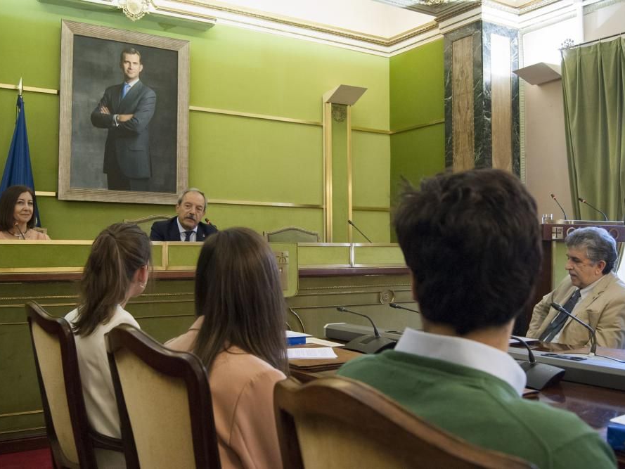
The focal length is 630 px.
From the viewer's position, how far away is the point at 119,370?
1211 millimetres

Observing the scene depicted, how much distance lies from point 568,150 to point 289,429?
5.96 m

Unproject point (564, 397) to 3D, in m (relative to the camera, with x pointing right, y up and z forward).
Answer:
(0.63, -0.41, 1.59)

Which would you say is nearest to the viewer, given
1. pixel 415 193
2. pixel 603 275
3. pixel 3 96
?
pixel 415 193

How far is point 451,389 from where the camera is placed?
2.38 feet

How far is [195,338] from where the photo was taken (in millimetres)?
1431

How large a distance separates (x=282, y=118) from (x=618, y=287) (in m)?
4.73

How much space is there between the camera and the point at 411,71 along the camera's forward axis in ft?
24.9

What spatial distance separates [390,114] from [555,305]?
19.9ft

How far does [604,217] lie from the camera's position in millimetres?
5669

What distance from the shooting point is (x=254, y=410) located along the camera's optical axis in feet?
3.93

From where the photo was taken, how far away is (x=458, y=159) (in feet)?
22.1

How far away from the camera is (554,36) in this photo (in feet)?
20.7

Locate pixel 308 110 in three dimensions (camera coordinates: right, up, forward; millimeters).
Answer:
(-50, 1443, 7351)

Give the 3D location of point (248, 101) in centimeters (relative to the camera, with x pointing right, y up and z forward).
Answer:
(-71, 148, 700)

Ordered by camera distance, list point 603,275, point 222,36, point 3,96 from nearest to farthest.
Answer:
point 603,275
point 3,96
point 222,36

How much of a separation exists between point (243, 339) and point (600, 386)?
1016 millimetres

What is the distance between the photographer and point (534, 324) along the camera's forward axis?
3619mm

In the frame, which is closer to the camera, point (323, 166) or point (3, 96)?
point (3, 96)

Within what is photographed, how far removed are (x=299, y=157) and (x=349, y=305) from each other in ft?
10.8

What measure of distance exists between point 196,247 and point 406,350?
10.2ft

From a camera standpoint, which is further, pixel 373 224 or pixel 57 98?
pixel 373 224
